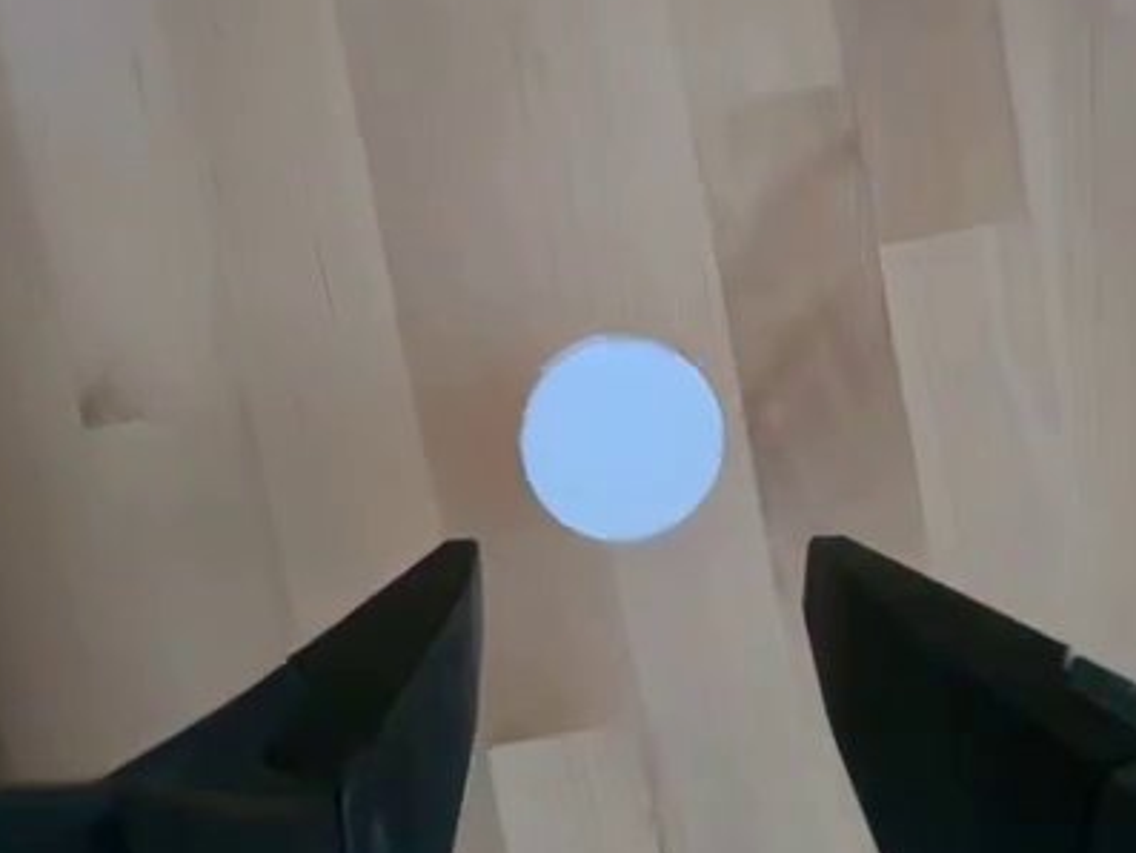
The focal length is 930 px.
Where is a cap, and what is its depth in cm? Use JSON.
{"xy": [622, 439], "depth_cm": 20.2}
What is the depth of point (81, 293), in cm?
26.4
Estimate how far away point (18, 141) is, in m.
0.26
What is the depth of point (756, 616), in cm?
27.6
